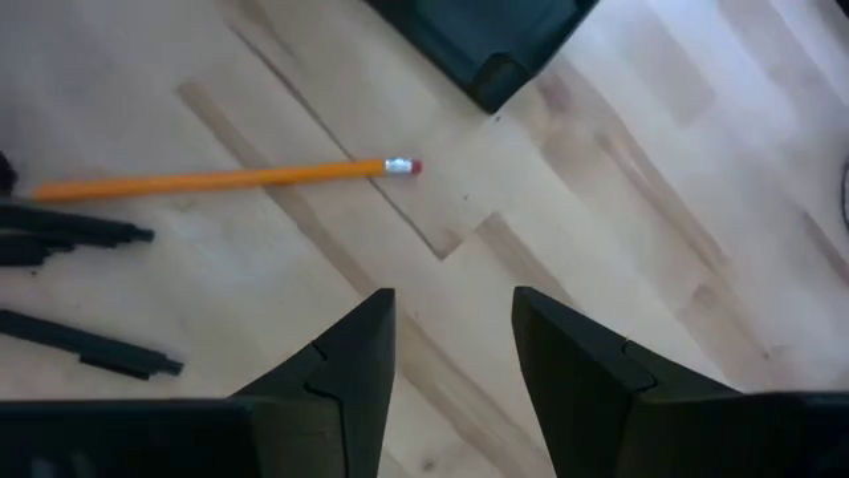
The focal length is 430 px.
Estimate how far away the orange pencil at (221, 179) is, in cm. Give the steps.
True span ~ 18.2 cm
Endpoints: (33, 194), (421, 164)
Apparent span = sqrt((421 - 33)**2 + (194 - 164)**2) = 389 px
Depth = focal length * true span / apparent span = 430 * 18.2 / 389 = 20.1 cm
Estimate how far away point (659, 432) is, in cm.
5.4
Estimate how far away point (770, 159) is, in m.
0.298
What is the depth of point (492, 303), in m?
0.242
